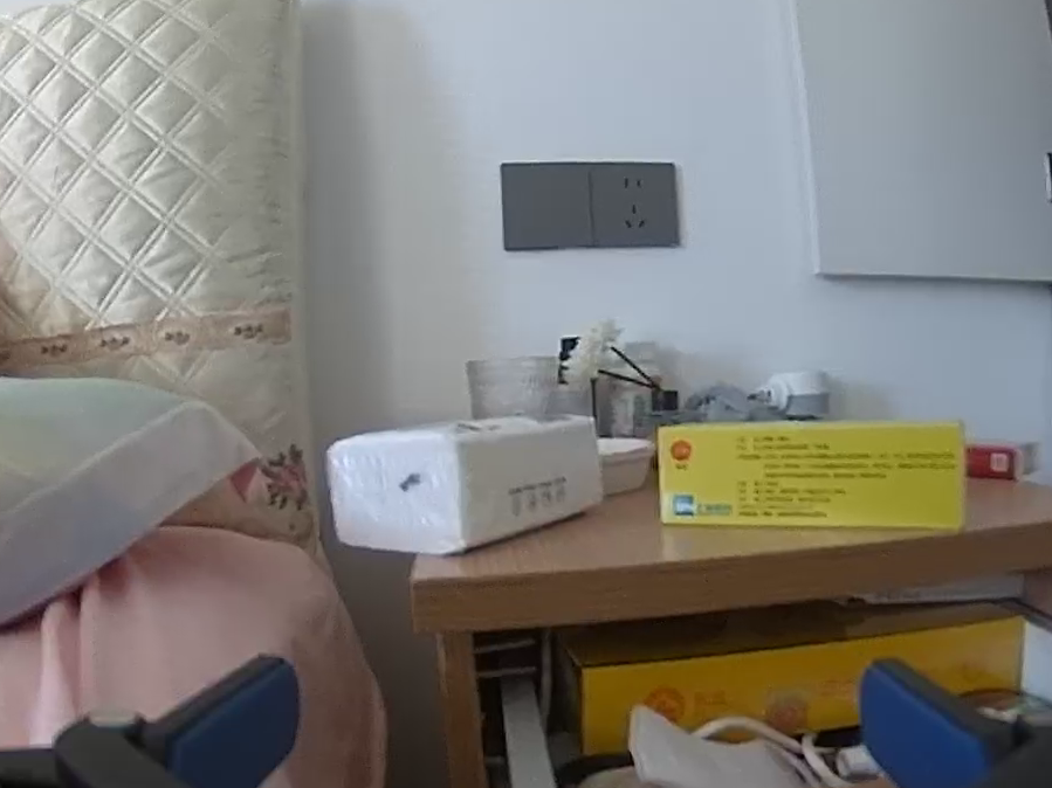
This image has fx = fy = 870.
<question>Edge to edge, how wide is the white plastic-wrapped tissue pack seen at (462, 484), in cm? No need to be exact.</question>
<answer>6 centimetres</answer>
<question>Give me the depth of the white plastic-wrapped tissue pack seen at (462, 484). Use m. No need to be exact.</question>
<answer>0.40 metres</answer>
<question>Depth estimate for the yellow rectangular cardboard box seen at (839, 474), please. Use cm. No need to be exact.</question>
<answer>42 centimetres</answer>
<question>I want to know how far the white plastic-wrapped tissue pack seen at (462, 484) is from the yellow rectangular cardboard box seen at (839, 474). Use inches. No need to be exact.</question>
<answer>7 inches</answer>
